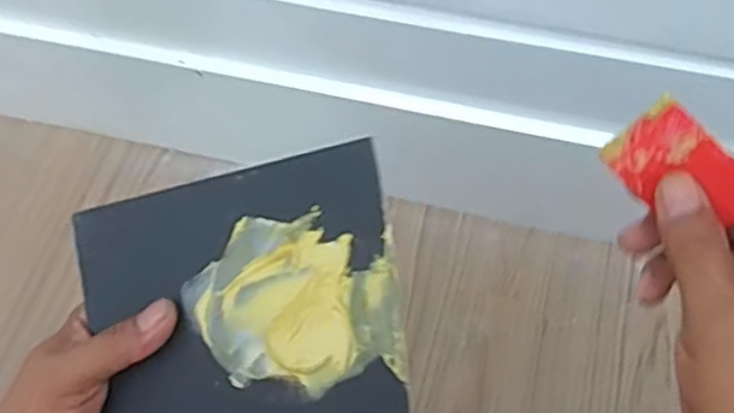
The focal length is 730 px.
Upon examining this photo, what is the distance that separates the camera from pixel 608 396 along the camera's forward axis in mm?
661

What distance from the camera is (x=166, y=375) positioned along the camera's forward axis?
392 millimetres

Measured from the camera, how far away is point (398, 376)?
1.166 feet

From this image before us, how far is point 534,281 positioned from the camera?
71.5 cm

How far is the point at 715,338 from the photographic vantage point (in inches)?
10.08

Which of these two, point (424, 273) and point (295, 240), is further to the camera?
point (424, 273)

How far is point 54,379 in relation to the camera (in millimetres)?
373

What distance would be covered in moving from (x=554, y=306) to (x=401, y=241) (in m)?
0.17

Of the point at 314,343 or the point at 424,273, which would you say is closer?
the point at 314,343

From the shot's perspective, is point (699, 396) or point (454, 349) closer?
point (699, 396)

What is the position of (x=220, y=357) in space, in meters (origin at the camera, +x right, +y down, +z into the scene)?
(-0.073, 0.077, 0.385)

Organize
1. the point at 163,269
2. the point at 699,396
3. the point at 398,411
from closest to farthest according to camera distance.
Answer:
the point at 699,396 → the point at 398,411 → the point at 163,269

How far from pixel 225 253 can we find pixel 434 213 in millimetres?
394

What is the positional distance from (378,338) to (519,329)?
1.216ft

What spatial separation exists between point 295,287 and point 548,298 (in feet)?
1.29

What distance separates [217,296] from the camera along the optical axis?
39.2cm

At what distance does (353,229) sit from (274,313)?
0.06m

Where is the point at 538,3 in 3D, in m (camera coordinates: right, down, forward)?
(0.111, -0.131, 0.463)

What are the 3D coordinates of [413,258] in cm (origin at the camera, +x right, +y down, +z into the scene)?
(4.7, 5.2, 73.1)

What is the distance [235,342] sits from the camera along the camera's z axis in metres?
0.38

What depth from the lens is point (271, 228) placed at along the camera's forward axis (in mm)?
389

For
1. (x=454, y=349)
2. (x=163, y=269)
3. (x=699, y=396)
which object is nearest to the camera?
(x=699, y=396)

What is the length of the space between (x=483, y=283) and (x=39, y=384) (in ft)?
1.44
